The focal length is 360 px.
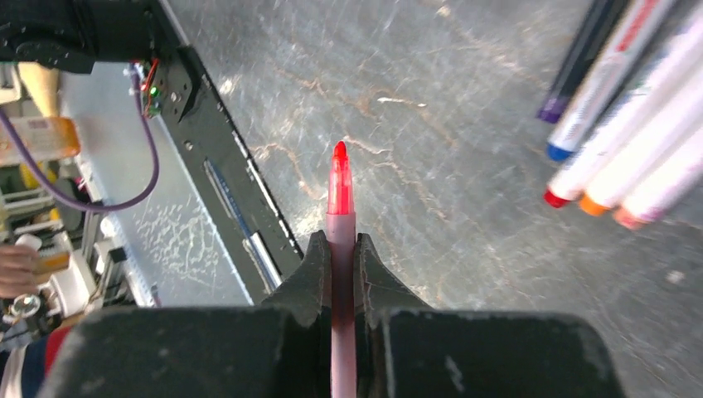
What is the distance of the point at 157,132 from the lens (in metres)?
0.459

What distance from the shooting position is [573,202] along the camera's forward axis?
168 millimetres

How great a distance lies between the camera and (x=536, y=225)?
0.597ft

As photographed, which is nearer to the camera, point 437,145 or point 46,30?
point 437,145

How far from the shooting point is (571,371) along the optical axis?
0.031m

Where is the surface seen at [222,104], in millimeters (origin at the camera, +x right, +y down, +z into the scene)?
(-125, -93, 350)

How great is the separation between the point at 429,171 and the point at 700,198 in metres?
0.119

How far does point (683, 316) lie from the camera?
0.152 m

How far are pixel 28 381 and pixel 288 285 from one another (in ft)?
3.484

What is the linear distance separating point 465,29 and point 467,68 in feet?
0.063

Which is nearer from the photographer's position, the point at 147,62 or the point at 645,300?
the point at 645,300

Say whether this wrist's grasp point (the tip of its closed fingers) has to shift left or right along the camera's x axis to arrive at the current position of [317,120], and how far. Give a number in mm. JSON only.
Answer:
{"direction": "left", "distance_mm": 23}

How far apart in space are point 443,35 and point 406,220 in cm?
11.1

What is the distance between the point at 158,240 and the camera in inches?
21.84

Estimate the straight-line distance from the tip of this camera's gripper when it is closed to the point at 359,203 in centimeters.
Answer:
11.2

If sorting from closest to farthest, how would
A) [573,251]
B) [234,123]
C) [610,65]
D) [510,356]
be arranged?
[510,356]
[610,65]
[573,251]
[234,123]

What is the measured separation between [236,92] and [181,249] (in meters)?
0.274

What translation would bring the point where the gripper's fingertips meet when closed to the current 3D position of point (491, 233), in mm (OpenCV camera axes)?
(80, 2, 50)

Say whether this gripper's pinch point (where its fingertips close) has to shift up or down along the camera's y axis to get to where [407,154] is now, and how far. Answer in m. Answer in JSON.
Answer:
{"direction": "up", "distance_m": 0.045}

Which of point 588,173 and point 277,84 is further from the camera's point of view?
point 277,84

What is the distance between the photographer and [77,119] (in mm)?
698

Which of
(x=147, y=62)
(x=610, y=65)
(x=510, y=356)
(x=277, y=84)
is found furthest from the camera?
(x=147, y=62)

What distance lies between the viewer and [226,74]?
33.1cm

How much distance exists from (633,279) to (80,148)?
892 millimetres

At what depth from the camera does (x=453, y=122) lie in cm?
19.8

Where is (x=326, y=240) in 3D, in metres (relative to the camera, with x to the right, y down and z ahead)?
(-0.009, 0.015, 0.131)

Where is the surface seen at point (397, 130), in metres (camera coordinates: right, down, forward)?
(0.030, -0.043, 0.224)
